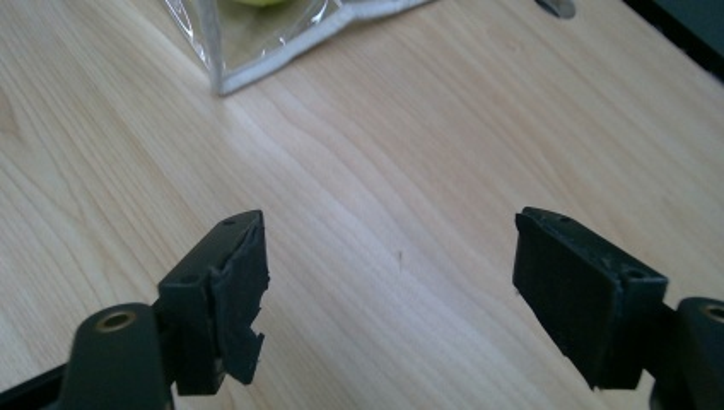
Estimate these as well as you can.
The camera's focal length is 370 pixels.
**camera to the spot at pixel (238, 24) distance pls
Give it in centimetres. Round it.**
22cm

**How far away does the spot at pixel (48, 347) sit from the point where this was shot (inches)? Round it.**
6in

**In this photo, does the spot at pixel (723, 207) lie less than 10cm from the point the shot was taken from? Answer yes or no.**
no

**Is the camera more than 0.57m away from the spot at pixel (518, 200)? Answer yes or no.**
no

